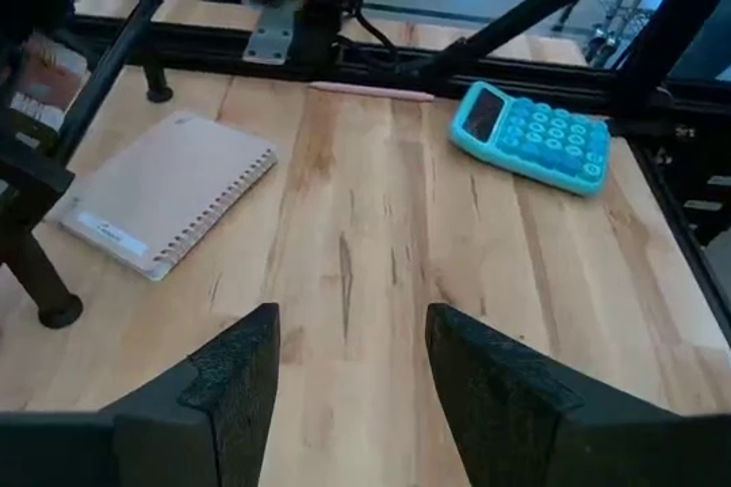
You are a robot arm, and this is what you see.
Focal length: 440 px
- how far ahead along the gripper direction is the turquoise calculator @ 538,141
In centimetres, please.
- Around 34.6 centimetres forward.
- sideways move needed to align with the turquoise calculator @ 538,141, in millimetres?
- 207 millimetres right.
